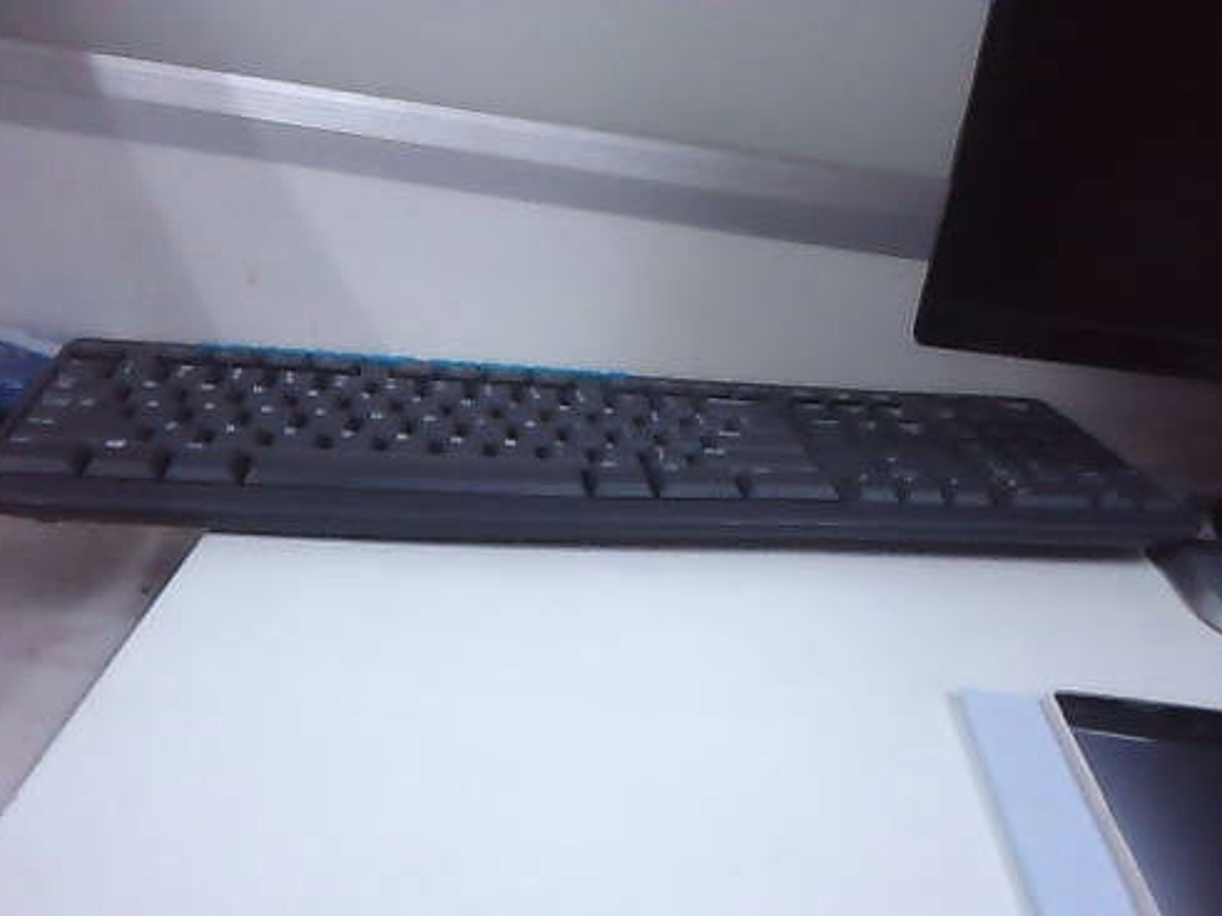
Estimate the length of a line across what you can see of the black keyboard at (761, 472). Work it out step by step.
True size ≈ 42.6 cm
Opposite edges: (5, 425), (1172, 498)
Apparent size = √((1172 - 5)² + (498 - 425)²) = 1169 px
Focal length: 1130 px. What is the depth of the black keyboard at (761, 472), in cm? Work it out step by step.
Depth = focal length × true size / apparent size = 1130 × 42.6 / 1169 = 41.2 cm
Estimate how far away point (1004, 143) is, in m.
0.37
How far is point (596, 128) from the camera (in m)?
0.54
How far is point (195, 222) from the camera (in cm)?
54.1
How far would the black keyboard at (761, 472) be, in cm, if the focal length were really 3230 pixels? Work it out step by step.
Depth = focal length × true size / apparent size = 3230 × 42.6 / 1169 = 117.7 cm
